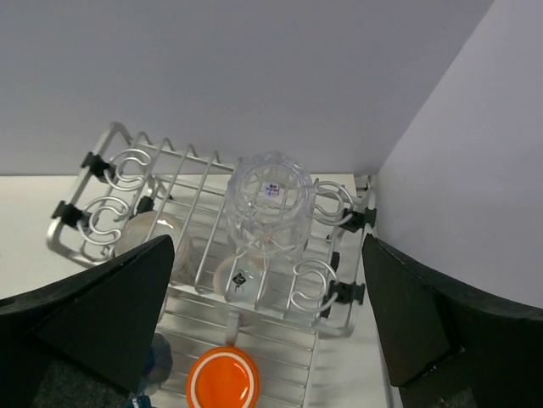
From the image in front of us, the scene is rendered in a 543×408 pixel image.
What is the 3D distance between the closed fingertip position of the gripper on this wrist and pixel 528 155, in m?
0.27

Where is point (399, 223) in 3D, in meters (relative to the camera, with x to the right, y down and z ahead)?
(0.199, 0.034, 0.547)

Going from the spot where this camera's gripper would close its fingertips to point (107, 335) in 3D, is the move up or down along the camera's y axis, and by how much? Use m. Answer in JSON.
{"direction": "down", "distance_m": 0.019}

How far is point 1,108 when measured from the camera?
440 millimetres

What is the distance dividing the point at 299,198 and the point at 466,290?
171 mm

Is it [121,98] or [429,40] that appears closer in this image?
[429,40]

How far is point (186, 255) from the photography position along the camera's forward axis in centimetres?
40.0

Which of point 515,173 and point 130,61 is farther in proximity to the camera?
point 130,61

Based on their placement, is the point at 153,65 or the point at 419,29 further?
the point at 153,65

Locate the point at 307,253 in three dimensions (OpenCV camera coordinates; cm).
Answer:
(5.0, 8.7, 56.8)

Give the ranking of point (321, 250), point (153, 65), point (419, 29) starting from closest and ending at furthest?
point (419, 29) < point (153, 65) < point (321, 250)

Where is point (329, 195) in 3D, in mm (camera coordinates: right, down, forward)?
(53, -8, 344)

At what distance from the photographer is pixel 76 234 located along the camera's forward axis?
1.840ft

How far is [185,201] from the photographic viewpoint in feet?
1.93

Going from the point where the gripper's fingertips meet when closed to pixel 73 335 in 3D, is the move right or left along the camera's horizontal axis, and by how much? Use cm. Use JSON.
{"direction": "left", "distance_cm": 4.4}

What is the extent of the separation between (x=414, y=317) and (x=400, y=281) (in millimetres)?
13

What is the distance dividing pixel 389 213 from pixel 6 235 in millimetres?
651

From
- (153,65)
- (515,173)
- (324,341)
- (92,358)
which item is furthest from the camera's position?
(324,341)

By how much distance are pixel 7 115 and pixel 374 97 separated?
50.2 centimetres

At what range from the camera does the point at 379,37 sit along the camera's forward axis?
1.184 ft

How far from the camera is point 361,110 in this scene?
46.9 centimetres

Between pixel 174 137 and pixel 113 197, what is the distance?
0.696 feet

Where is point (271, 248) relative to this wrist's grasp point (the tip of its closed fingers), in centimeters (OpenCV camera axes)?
(-0.1, 1.9, 12.3)

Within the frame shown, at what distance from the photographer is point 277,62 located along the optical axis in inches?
15.31

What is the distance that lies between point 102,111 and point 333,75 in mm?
314

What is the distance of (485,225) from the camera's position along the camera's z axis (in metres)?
0.34

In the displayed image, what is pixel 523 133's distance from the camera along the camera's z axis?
11.52 inches
